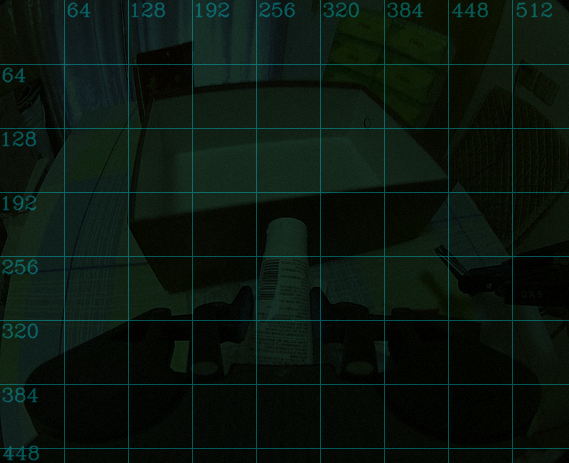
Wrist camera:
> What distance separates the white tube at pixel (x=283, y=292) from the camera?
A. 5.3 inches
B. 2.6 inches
A
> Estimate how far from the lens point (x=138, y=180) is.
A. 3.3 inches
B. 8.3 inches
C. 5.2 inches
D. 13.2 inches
B
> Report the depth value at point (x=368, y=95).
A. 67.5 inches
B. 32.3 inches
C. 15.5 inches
C
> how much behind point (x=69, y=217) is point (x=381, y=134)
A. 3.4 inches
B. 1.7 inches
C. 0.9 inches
A
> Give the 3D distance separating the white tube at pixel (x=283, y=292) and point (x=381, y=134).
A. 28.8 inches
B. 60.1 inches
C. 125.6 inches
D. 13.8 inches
D
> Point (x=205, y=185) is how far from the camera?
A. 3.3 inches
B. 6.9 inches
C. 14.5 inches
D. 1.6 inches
C
